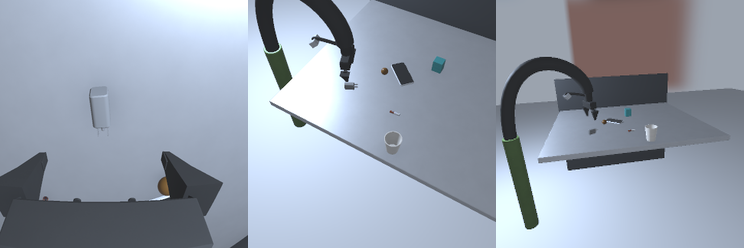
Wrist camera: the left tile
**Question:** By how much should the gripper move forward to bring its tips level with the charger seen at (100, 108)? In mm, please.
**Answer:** 69 mm.

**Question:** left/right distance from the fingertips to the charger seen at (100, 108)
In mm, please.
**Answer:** Left 5 mm.

